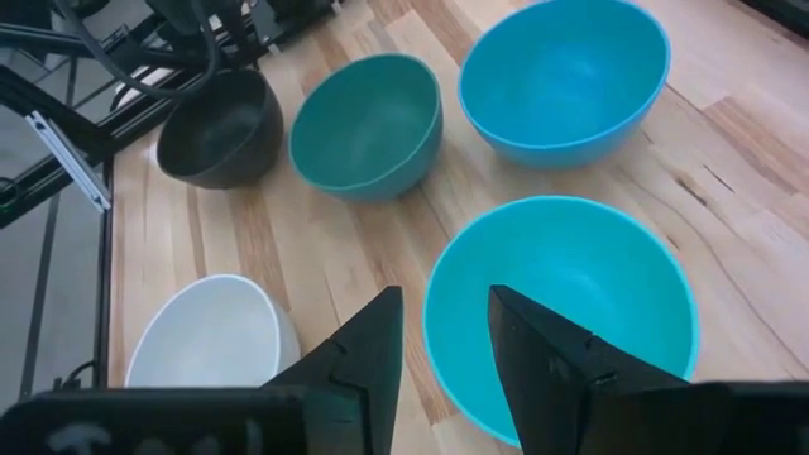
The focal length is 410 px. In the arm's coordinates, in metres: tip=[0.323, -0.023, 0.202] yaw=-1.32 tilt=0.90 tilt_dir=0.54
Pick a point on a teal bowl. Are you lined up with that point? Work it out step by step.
Teal bowl: at (369, 121)
Where the gripper would land if lowered straight down: (526, 390)
Error right in the image ≈ -0.122 m
Error up in the image ≈ 0.268 m
Image right, in the arm's axes = (cos(yaw), sin(yaw)) = (cos(-1.32), sin(-1.32)) = (0.248, -0.969)
Image up, in the arm's axes = (-sin(yaw), cos(yaw)) = (0.969, 0.248)
Move = error right · image right + error up · image up = -0.122 · (0.248, -0.969) + 0.268 · (0.969, 0.248) = (0.229, 0.185) m
New position = tip + move = (0.323, -0.023) + (0.229, 0.185) = (0.552, 0.162) m
Length of the move = √(0.229² + 0.185²) = 0.294 m
Lined up (within 0.02 m)? 0.294 ≥ 0.02, so no
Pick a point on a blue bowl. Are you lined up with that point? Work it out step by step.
Blue bowl: at (565, 68)
Where the gripper would land if lowered straight down: (526, 390)
Error right in the image ≈ 0.073 m
Error up in the image ≈ 0.264 m
Image right, in the arm's axes = (cos(yaw), sin(yaw)) = (cos(-1.32), sin(-1.32)) = (0.248, -0.969)
Image up, in the arm's axes = (-sin(yaw), cos(yaw)) = (0.969, 0.248)
Move = error right · image right + error up · image up = 0.073 · (0.248, -0.969) + 0.264 · (0.969, 0.248) = (0.274, -0.005) m
New position = tip + move = (0.323, -0.023) + (0.274, -0.005) = (0.597, -0.028) m
Length of the move = √(0.274² + (-0.005)²) = 0.274 m
Lined up (within 0.02 m)? 0.274 ≥ 0.02, so no
